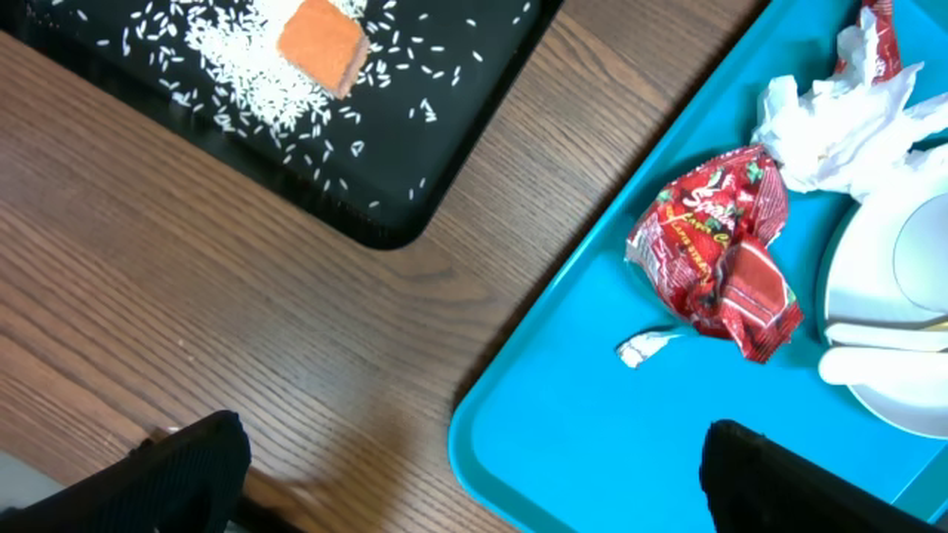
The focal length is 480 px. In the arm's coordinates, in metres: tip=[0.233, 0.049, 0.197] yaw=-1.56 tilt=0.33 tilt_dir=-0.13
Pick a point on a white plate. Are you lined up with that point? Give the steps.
White plate: pixel (867, 301)
Going straight down, the gripper lands at: (458, 280)
Gap right in the image ≈ 0.256 m
Gap up in the image ≈ -0.012 m
Image right, in the arm's axes = (cos(yaw), sin(yaw)) = (cos(-1.56), sin(-1.56)) = (0.011, -1.000)
Image up, in the arm's axes = (-sin(yaw), cos(yaw)) = (1.000, 0.011)
Move = gap right × image right + gap up × image up = 0.256 × (0.011, -1.000) + (-0.012) × (1.000, 0.011) = (-0.009, -0.256) m
Target = tip + move = (0.233, 0.049) + (-0.009, -0.256) = (0.224, -0.207) m
Distance to move = √((-0.009)² + (-0.256)²) = 0.256 m
Lined up (within 0.02 m)? 0.256 ≥ 0.02, so no
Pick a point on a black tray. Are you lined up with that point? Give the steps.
Black tray: pixel (376, 202)
Going straight down, the gripper lands at: (458, 280)
Gap right in the image ≈ -0.049 m
Gap up in the image ≈ 0.048 m
Image right, in the arm's axes = (cos(yaw), sin(yaw)) = (cos(-1.56), sin(-1.56)) = (0.011, -1.000)
Image up, in the arm's axes = (-sin(yaw), cos(yaw)) = (1.000, 0.011)
Move = gap right × image right + gap up × image up = -0.049 × (0.011, -1.000) + 0.048 × (1.000, 0.011) = (0.047, 0.050) m
Target = tip + move = (0.233, 0.049) + (0.047, 0.050) = (0.280, 0.099) m
Distance to move = √(0.047² + 0.050²) = 0.069 m
Lined up (within 0.02 m)? 0.069 ≥ 0.02, so no
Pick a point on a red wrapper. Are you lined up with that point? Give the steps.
Red wrapper: pixel (705, 230)
Going straight down, the gripper lands at: (458, 280)
Gap right in the image ≈ 0.142 m
Gap up in the image ≈ 0.032 m
Image right, in the arm's axes = (cos(yaw), sin(yaw)) = (cos(-1.56), sin(-1.56)) = (0.011, -1.000)
Image up, in the arm's axes = (-sin(yaw), cos(yaw)) = (1.000, 0.011)
Move = gap right × image right + gap up × image up = 0.142 × (0.011, -1.000) + 0.032 × (1.000, 0.011) = (0.034, -0.142) m
Target = tip + move = (0.233, 0.049) + (0.034, -0.142) = (0.267, -0.093) m
Distance to move = √(0.034² + (-0.142)²) = 0.146 m
Lined up (within 0.02 m)? 0.146 ≥ 0.02, so no
